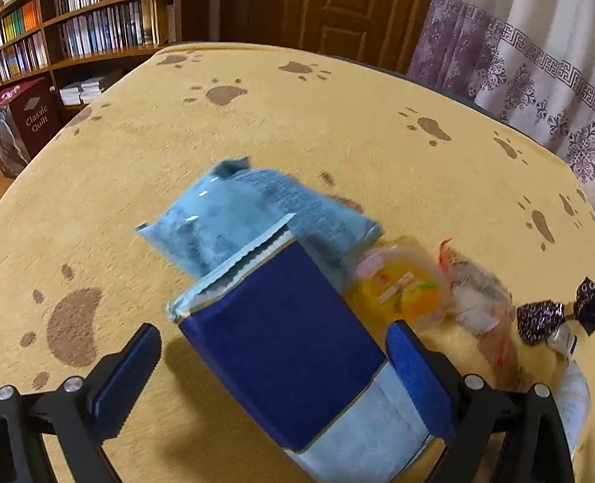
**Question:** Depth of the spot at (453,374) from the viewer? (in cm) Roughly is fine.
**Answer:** Looks like 7 cm.

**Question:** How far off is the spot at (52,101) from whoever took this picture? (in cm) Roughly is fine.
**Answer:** 89 cm from the camera.

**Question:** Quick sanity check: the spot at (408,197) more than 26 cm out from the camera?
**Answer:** no

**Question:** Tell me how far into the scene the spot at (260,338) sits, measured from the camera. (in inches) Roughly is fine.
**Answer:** The depth is 4 in.

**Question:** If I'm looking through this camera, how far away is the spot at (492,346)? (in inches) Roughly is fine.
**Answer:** I'd say 5 in.

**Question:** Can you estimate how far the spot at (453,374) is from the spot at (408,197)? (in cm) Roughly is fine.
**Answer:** Approximately 15 cm.

